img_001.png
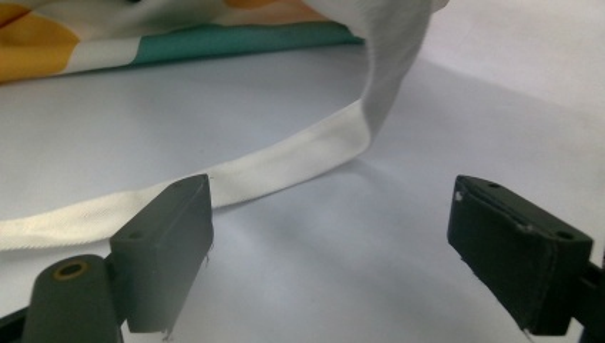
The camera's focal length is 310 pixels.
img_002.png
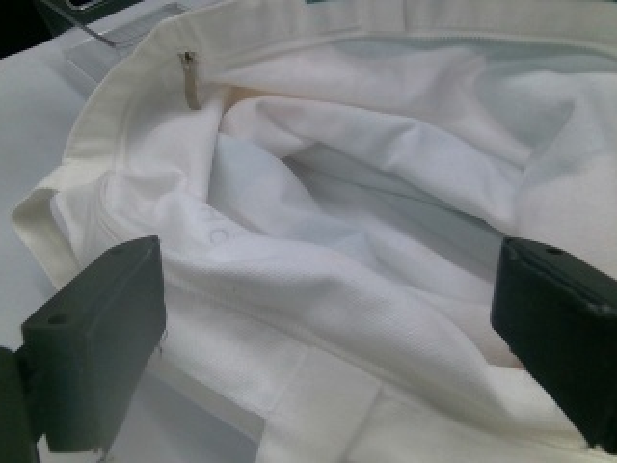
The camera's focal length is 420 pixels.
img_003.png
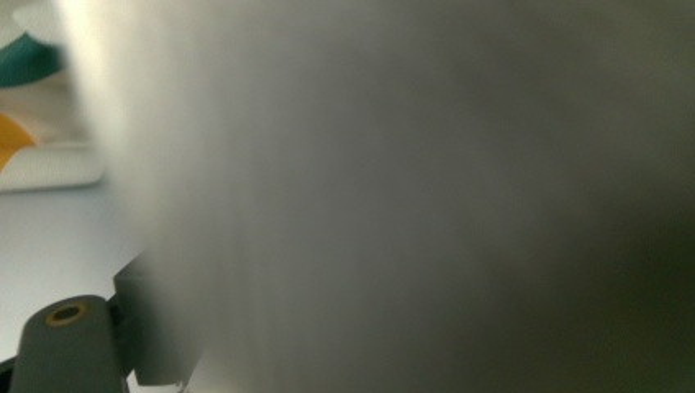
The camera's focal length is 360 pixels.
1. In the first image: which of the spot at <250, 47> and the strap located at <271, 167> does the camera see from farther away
The spot at <250, 47>
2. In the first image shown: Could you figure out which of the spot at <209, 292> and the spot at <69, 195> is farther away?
The spot at <69, 195>
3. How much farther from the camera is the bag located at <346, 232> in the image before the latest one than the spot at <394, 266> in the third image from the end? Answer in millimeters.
71 millimetres
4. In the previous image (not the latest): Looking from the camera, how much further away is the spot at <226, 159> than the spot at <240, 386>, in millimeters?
101 millimetres
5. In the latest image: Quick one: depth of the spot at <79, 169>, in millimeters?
157 millimetres
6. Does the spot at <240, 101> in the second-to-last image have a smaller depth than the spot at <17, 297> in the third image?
No
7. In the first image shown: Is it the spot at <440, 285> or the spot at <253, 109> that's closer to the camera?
The spot at <440, 285>
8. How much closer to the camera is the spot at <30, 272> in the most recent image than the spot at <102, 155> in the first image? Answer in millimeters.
28 millimetres
